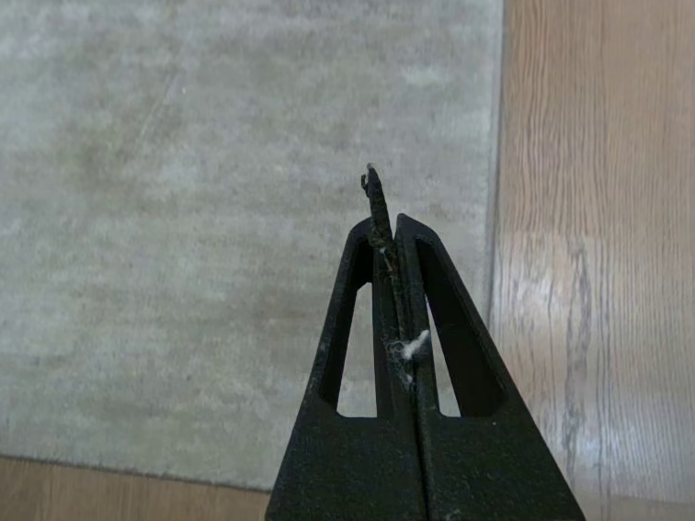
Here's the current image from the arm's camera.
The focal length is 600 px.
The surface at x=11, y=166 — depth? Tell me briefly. It's 30.8 in away.
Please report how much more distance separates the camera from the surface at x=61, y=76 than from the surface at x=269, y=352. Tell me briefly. Estimated 5.1 in.
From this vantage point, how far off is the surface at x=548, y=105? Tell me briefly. 30.6 in.
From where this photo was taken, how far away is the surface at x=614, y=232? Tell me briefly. About 28.4 in from the camera.
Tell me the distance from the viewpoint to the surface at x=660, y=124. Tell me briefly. The depth is 30.0 in.
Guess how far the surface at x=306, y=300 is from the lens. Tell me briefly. That's 27.8 in.
